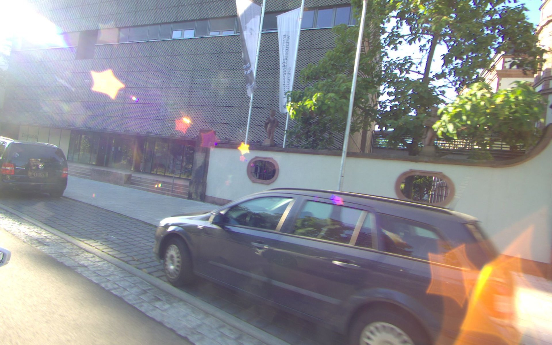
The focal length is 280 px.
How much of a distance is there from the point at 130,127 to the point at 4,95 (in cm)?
1697

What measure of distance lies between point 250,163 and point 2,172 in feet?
23.7

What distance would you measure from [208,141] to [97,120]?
49.2 ft

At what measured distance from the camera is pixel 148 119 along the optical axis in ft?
66.6

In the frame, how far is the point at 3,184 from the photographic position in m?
7.59

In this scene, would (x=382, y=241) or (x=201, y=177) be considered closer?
(x=382, y=241)

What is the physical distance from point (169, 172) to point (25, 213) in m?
13.7

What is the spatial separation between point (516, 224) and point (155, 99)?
2061 centimetres

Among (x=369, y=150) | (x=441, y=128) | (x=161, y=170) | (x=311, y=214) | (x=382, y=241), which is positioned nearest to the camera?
(x=382, y=241)

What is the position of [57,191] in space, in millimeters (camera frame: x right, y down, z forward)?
(-6637, 324, 8571)

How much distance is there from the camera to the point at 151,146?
22302 millimetres

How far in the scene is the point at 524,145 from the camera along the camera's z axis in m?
7.75

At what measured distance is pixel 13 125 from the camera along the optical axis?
2725cm

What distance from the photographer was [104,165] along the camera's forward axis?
22646 millimetres

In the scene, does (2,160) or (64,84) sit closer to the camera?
(2,160)

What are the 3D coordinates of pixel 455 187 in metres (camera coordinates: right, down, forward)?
(4.70, 0.19, 7.46)

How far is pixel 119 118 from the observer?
2120cm

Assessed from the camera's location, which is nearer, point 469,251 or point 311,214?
point 469,251

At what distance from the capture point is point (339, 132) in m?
12.9

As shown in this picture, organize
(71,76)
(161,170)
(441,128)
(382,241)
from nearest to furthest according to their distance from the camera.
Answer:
(382,241) < (441,128) < (161,170) < (71,76)

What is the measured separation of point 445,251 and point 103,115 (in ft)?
82.6

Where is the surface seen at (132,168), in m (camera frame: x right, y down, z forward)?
(-11.16, -0.86, 21.79)

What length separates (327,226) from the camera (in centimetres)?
357
